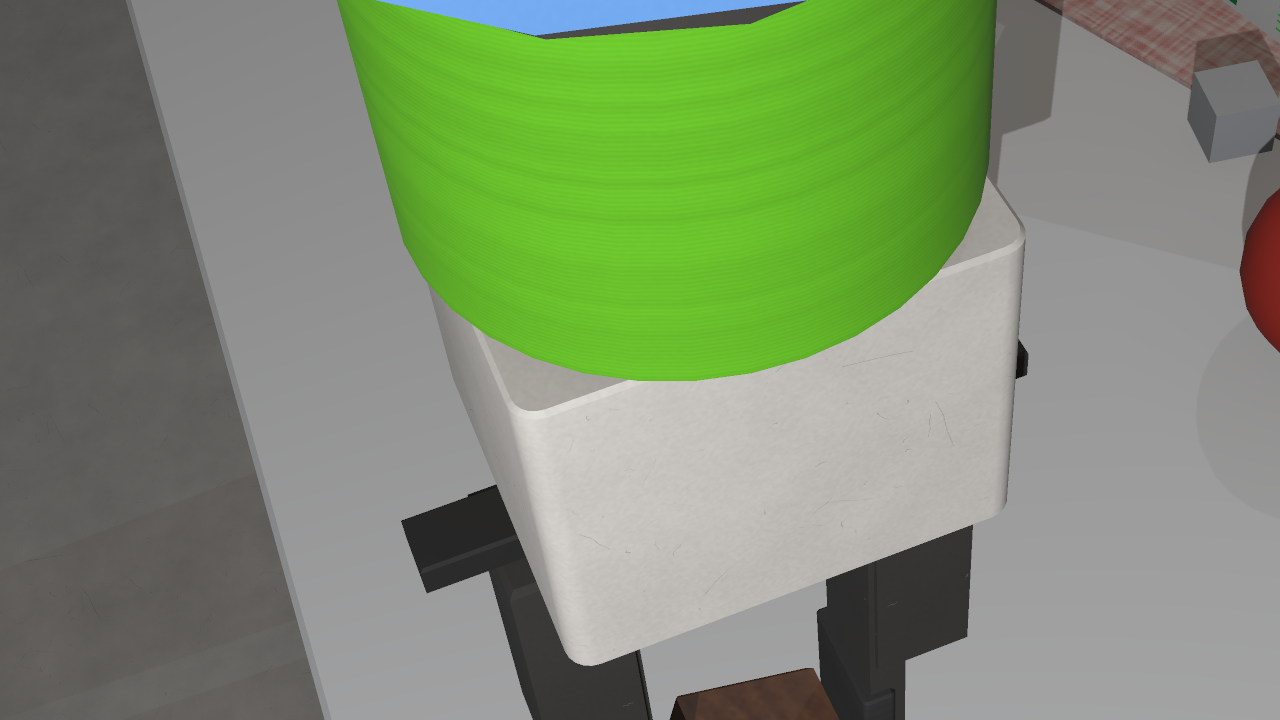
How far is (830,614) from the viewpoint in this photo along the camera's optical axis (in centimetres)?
36.5

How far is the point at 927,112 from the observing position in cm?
21.6

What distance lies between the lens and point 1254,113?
2.084 ft

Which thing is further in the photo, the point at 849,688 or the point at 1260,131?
the point at 1260,131

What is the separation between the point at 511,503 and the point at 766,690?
116 mm

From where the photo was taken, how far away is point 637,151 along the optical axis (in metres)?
0.204

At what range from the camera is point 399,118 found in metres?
0.219

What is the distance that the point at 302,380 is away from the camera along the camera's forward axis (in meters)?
0.633

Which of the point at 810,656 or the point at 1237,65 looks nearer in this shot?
the point at 810,656

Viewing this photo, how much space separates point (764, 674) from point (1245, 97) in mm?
241

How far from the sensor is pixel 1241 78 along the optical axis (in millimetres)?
642

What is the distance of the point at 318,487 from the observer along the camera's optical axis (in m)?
0.606

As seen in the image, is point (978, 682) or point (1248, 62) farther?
point (1248, 62)

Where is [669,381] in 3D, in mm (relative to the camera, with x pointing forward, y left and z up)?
(239, -3, -2)

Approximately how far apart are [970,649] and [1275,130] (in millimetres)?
207

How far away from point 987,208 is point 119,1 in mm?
1741

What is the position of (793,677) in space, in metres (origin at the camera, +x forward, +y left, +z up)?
(0.386, -0.029, -0.059)
